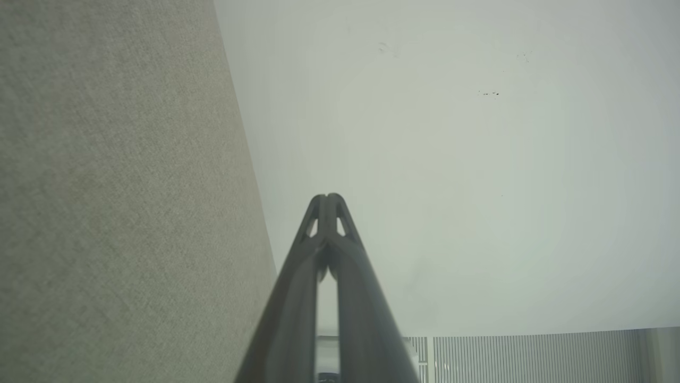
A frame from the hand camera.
what depth is the surface at column 261, row 90 at 0.571 m
What distance separates the surface at column 373, row 185 from the surface at column 600, row 213? 0.652 m
At what distance from the camera does the surface at column 433, row 260 appear? 0.850 m
Is the surface at column 196, row 225 farther from the camera than the surface at column 600, row 213, or is it the other way around? the surface at column 600, row 213
Can you measure the surface at column 196, row 225 to the surface at column 383, row 119? 0.479 m
